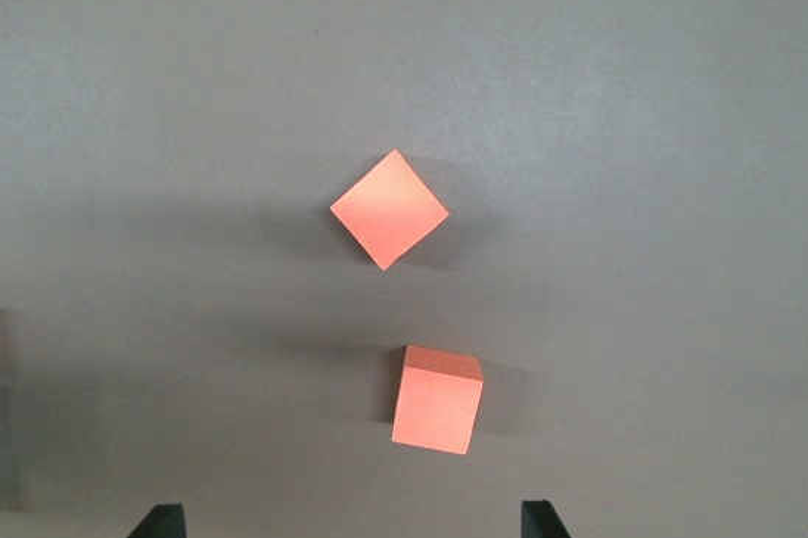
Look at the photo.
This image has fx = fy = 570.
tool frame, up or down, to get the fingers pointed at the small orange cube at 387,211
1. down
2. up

2.

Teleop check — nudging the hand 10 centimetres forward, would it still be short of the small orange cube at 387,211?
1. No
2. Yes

2.

